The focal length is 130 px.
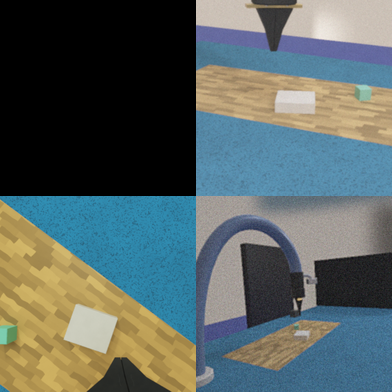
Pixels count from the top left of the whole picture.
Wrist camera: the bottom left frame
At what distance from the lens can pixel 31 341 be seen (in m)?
0.24

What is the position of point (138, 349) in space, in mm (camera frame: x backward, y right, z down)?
(-231, 71, 98)

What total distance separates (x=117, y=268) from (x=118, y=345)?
0.14 meters

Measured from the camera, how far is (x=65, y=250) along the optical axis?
244mm

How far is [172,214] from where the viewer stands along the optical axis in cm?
23.1

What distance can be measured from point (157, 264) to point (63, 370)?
0.818ft

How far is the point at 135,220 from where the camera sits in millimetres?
236

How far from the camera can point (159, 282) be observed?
0.23 meters

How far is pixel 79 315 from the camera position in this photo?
0.715 ft

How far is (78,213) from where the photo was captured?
0.24 m

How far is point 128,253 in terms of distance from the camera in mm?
235

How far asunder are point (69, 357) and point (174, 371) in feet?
0.61

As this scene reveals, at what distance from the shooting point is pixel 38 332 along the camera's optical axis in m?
0.24

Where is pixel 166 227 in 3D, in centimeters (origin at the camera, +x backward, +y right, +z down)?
(-23.1, 12.3, -12.0)

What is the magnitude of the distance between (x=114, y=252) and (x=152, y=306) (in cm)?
11.7

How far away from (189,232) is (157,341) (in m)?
0.20

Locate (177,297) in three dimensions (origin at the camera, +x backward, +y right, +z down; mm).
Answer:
(-227, 142, 5)

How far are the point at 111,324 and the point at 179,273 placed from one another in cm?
15.3
